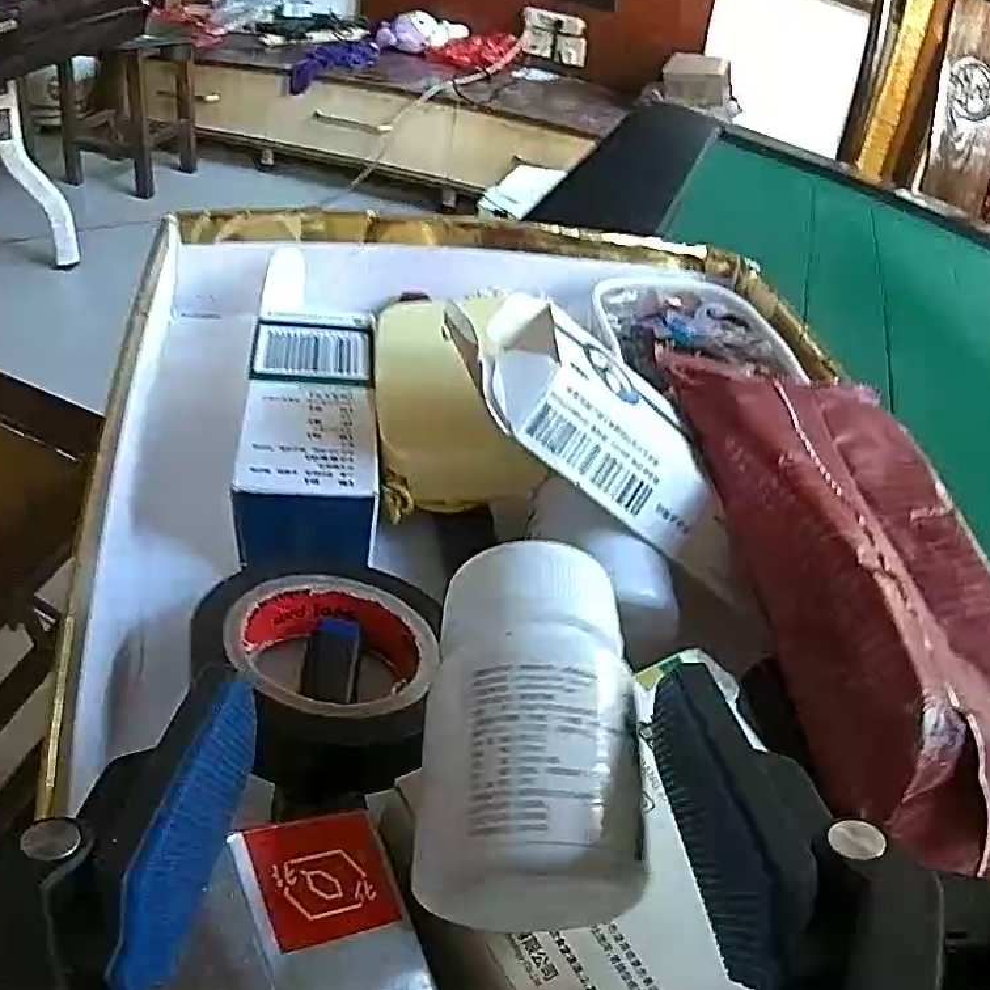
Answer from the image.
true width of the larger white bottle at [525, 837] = 0.030 m
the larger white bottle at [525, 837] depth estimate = 0.093 m
